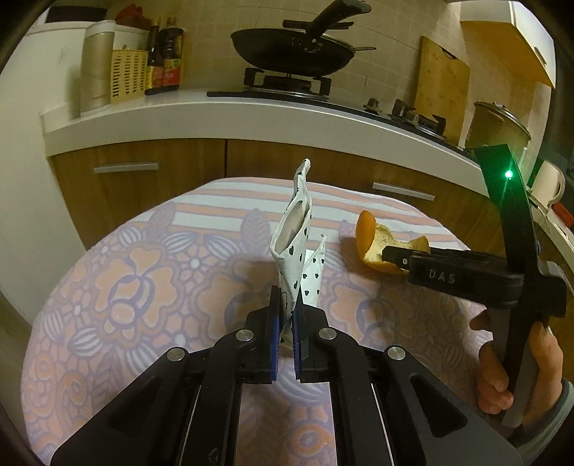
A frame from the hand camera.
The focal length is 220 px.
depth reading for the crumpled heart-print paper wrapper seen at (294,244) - 9.5 centimetres
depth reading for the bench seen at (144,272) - 15.3 centimetres
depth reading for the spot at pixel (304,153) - 29.6 centimetres
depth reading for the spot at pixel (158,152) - 27.1 centimetres
